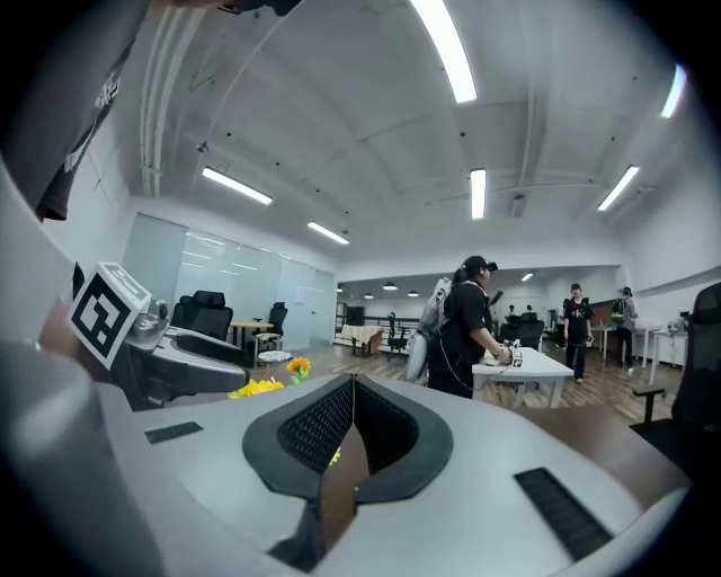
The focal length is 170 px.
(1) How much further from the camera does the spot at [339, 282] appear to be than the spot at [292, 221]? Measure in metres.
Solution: Looks like 1.55 metres.
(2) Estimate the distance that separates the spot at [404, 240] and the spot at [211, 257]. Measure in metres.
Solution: Looks like 4.86 metres.
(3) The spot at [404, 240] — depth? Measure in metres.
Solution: I'd say 4.79 metres.
